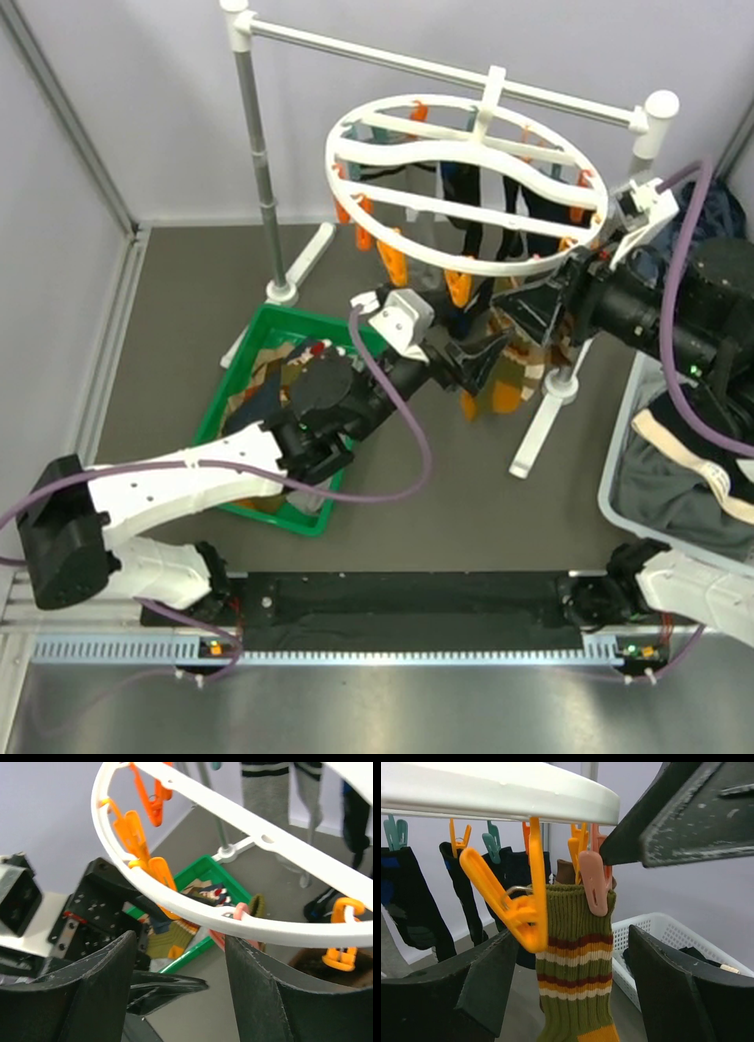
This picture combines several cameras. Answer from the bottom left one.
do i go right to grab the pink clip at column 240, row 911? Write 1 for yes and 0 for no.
1
